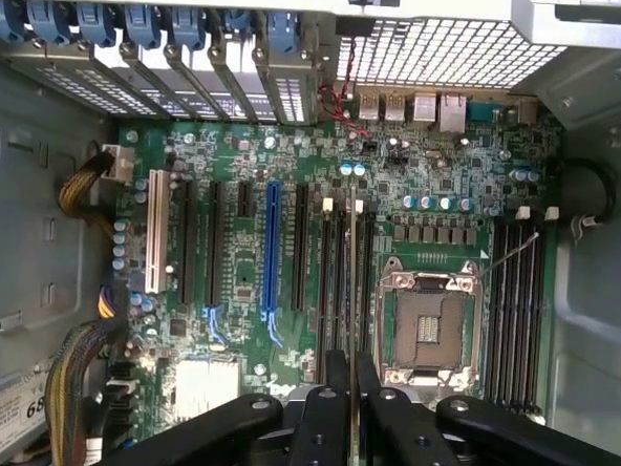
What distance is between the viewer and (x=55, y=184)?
246 mm

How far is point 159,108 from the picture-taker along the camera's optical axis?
0.892 feet

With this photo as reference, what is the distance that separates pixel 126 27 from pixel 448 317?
264mm

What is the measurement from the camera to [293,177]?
30.0 cm

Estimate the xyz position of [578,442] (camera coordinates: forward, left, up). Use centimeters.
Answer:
(8.3, -5.5, -4.3)

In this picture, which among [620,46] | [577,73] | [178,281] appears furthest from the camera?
[178,281]

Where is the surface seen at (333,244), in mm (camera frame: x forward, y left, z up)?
(298, -16, -8)

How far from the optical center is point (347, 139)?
298 millimetres

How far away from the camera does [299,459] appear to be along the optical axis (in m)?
0.08

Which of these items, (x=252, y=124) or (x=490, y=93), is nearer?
(x=490, y=93)

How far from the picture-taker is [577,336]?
27.3cm

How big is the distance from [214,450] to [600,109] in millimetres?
242

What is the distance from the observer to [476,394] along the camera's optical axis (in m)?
0.30

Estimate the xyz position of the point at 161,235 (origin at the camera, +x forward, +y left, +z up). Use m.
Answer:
(0.289, 0.104, -0.002)

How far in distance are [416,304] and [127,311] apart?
0.687 feet

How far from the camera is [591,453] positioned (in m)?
0.08

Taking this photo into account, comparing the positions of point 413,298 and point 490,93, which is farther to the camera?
point 413,298

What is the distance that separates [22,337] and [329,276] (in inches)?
7.40

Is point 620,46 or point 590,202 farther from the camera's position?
point 590,202

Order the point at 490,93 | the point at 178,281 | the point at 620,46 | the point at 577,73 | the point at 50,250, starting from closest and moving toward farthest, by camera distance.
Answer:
the point at 620,46 < the point at 577,73 < the point at 50,250 < the point at 490,93 < the point at 178,281

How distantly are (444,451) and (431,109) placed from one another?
23.3 cm

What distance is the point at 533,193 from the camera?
0.30 meters

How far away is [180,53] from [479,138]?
212mm
